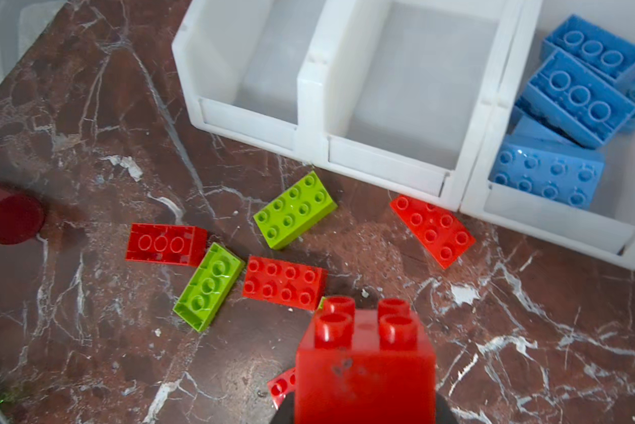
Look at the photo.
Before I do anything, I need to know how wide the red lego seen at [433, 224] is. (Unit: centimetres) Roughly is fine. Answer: ~3 centimetres
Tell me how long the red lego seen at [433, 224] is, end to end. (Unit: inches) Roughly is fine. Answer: ~2 inches
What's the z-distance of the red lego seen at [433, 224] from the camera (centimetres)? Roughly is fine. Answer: ~26 centimetres
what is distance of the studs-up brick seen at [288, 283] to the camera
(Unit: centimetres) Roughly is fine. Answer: ~27 centimetres
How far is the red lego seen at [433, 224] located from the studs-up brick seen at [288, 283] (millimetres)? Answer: ~122 millimetres
